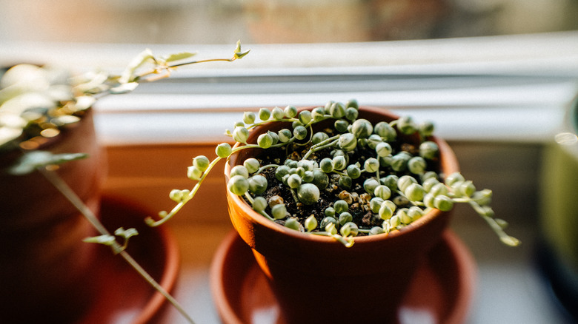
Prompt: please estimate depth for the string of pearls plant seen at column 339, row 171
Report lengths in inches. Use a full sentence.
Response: The distance between the lens and the string of pearls plant seen at column 339, row 171 is 9.3 in.

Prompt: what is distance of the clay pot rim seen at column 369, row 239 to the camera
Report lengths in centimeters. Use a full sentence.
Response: The depth of the clay pot rim seen at column 369, row 239 is 19.4 cm.

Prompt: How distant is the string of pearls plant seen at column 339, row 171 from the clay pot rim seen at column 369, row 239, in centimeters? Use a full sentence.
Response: Taking depth into account, the clay pot rim seen at column 369, row 239 and the string of pearls plant seen at column 339, row 171 are 4.9 cm apart.

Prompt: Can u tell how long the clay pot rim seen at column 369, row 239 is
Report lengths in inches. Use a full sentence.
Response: Tip to tip, the clay pot rim seen at column 369, row 239 measures about 3.4 in.

